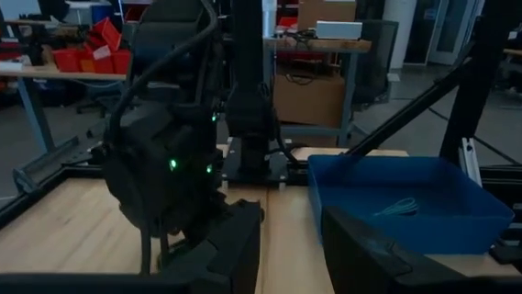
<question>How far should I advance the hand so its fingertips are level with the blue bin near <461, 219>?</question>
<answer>9.4 inches from the fingertips.</answer>
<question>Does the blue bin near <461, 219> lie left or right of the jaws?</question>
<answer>The answer is right.</answer>
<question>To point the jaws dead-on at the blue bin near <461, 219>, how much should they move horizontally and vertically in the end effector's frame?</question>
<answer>You'd move 9.3 inches right and 5.3 inches down.</answer>
